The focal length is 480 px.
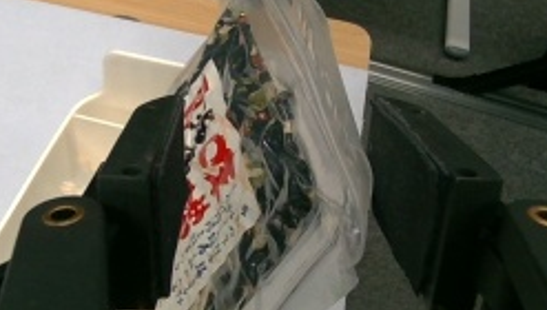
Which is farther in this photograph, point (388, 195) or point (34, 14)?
point (34, 14)

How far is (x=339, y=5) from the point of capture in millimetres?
1471

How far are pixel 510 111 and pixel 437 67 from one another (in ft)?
0.72

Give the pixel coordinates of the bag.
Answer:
[264, 151]

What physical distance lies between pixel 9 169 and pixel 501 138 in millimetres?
1195

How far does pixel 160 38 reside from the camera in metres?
0.44

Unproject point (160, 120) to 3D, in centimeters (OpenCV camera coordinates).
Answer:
(-2.2, -0.7, 9.0)

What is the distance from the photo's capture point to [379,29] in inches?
56.30

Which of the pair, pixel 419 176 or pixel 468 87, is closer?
pixel 419 176

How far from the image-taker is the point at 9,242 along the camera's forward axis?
275 millimetres

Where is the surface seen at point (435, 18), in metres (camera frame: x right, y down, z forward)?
(0.493, -0.420, 1.489)

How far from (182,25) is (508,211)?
17.44 inches

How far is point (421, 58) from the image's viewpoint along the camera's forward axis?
138.6 cm

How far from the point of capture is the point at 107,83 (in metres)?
0.32

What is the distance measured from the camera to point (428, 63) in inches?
54.25

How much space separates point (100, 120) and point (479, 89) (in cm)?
118.0

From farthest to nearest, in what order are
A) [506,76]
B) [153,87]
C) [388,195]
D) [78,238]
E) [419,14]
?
[419,14]
[506,76]
[153,87]
[388,195]
[78,238]

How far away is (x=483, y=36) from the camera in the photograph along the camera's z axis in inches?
57.93
